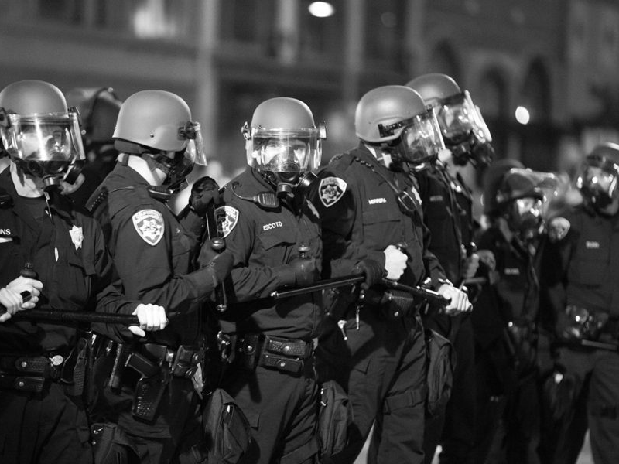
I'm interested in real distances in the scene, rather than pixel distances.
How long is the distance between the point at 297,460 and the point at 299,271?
100cm

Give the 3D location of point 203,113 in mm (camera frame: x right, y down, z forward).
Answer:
(-2270, -2534, 46018)

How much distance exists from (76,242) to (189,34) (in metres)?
37.1

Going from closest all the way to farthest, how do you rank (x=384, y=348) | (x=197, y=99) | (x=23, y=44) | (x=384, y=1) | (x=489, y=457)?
(x=384, y=348) < (x=489, y=457) < (x=23, y=44) < (x=197, y=99) < (x=384, y=1)

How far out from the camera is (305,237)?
32.5ft

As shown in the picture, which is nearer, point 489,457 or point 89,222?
point 89,222

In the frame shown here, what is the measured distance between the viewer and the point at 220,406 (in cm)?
922

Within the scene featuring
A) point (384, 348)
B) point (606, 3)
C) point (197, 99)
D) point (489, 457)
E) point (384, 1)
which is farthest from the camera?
point (606, 3)

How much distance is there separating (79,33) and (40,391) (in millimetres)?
32777

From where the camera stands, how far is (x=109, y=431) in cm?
889

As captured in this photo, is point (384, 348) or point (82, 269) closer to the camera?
point (82, 269)

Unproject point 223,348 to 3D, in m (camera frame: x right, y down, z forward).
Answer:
(-0.38, 0.52, 9.58)

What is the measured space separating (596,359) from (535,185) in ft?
4.01

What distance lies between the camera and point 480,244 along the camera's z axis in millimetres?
14156

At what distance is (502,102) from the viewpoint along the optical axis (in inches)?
2575

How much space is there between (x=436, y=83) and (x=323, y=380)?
2872 mm

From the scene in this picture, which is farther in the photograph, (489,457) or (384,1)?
(384,1)

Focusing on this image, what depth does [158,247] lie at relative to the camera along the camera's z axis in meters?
8.70

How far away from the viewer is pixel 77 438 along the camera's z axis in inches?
341

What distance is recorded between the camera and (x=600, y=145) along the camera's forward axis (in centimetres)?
1422

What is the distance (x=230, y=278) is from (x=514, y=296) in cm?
462

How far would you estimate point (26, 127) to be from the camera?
8.90 meters

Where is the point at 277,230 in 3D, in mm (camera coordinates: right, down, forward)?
(-145, -5, 9757)
